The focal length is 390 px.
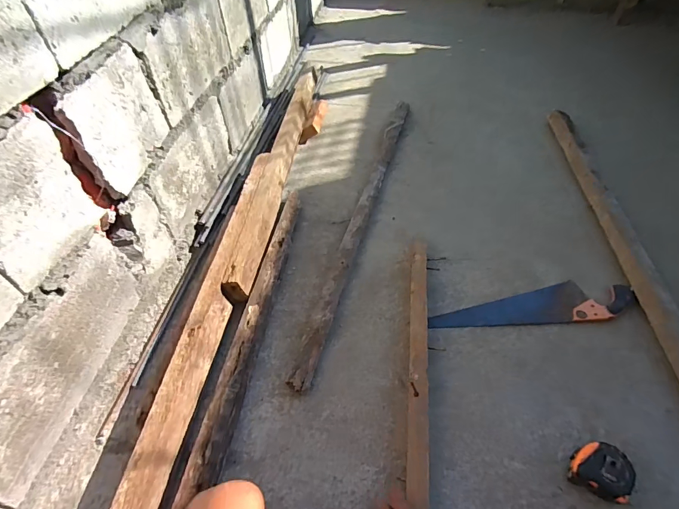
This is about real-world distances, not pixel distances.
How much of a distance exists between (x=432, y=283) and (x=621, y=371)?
403mm

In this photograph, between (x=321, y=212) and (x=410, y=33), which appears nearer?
(x=321, y=212)

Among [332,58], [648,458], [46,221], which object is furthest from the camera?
[332,58]

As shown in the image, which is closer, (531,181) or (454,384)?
(454,384)

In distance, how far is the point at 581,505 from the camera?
627 millimetres

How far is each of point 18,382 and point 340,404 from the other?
0.50 meters

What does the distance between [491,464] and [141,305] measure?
2.472ft

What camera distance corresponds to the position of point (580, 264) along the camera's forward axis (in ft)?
3.06

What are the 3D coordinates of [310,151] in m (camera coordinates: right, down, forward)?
(-0.094, -0.344, 1.304)

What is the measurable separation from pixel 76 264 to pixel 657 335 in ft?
3.64

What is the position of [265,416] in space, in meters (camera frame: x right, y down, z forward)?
(-0.136, 0.300, 0.732)

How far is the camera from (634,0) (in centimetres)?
198.3

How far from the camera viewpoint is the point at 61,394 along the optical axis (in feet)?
2.17

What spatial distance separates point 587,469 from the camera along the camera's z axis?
613mm

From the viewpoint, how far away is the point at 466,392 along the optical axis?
749mm

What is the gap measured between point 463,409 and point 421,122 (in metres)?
1.07

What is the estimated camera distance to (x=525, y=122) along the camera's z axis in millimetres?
1487

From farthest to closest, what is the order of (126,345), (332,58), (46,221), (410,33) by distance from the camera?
(410,33), (332,58), (126,345), (46,221)

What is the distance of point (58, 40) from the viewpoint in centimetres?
59.1

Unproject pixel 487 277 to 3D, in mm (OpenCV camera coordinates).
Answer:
(359, 54, 941)

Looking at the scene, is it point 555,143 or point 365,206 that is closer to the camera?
point 365,206

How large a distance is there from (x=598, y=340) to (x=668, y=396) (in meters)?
0.14

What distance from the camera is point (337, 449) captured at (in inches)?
27.25
